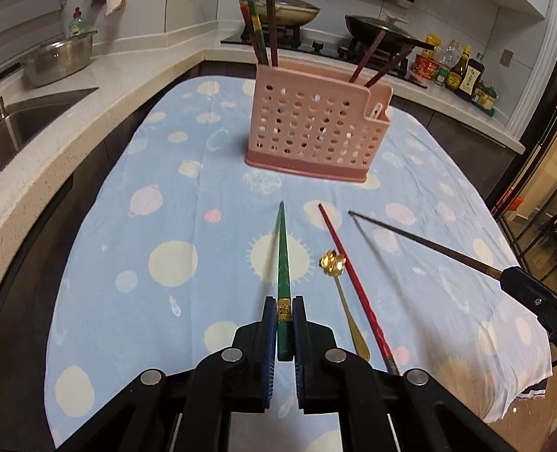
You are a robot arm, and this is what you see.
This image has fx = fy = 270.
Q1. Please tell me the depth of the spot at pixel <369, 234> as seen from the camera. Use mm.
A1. Approx. 314 millimetres

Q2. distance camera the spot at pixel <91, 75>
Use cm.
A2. Approx. 47.0 centimetres

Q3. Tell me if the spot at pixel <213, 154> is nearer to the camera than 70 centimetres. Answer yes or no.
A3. Yes

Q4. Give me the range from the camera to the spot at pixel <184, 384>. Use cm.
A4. Approx. 6.2 centimetres

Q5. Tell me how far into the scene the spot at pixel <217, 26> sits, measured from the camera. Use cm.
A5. Approx. 103.5 centimetres

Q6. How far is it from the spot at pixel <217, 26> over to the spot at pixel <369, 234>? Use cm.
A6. Approx. 132.2 centimetres

